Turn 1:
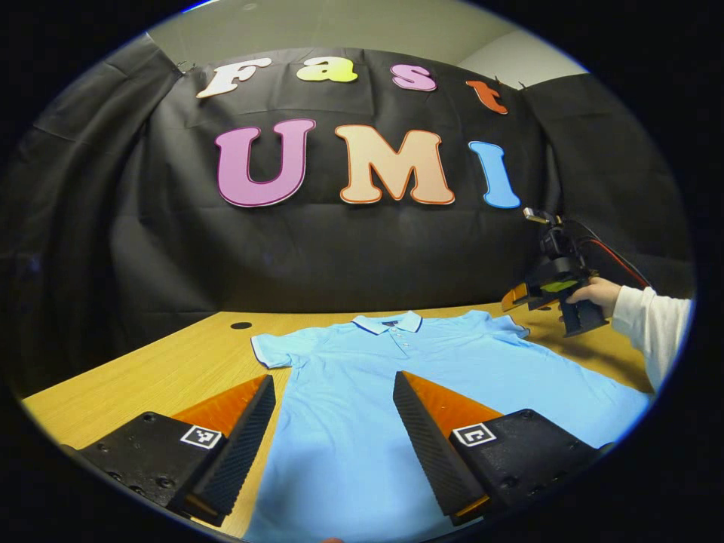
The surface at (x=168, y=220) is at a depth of 53.2 centimeters.
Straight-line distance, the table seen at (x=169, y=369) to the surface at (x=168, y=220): 53.3 centimeters.
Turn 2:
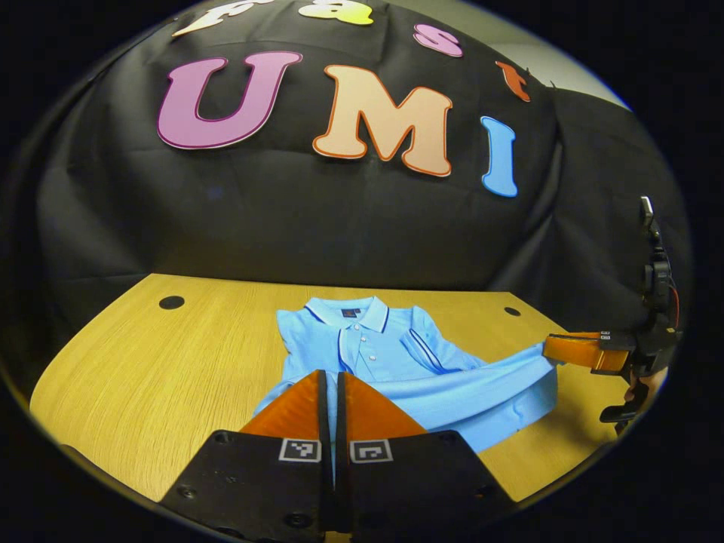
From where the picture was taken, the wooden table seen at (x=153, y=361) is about 21.0 centimeters away.
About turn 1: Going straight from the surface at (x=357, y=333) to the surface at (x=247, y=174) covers 55.6 centimeters.
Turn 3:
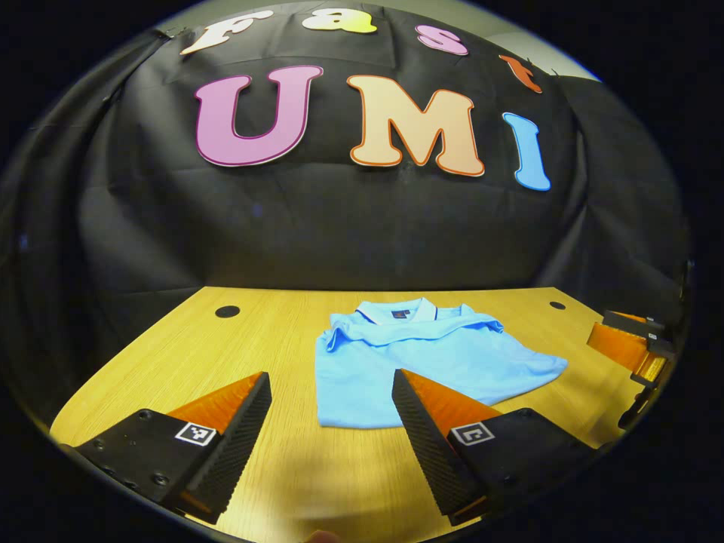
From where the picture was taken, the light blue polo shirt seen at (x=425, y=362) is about 31.1 centimeters away.
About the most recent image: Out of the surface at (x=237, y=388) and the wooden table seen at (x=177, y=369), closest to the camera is the surface at (x=237, y=388).
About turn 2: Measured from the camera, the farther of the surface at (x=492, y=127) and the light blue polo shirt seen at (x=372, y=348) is the surface at (x=492, y=127).
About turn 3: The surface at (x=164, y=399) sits 17.6 centimeters from the camera.
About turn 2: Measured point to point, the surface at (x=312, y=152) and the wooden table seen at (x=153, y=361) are 50.0 centimeters apart.
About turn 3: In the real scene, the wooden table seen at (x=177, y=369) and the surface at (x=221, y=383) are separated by 7.9 centimeters, point to point.
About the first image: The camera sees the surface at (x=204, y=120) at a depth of 52.9 centimeters.
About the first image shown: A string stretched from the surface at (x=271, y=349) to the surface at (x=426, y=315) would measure 39.5 centimeters.
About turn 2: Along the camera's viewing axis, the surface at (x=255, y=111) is 34.7 centimeters out.
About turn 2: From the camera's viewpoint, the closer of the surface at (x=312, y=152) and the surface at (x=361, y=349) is the surface at (x=361, y=349).
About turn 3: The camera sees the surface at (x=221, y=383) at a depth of 23.4 centimeters.
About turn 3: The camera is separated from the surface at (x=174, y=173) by 38.9 centimeters.
